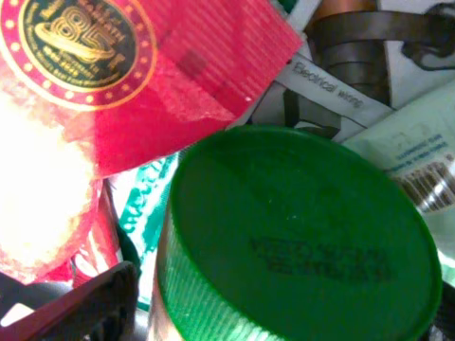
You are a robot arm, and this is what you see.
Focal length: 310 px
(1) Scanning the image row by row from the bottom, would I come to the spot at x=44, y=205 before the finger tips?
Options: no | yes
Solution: no
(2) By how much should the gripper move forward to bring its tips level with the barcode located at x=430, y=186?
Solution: 0.7 cm
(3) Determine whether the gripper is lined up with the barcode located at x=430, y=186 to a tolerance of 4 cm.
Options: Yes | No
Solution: No
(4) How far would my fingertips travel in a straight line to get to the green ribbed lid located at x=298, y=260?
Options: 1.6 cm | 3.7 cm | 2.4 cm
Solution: 3.7 cm
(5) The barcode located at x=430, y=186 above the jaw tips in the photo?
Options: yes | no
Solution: yes
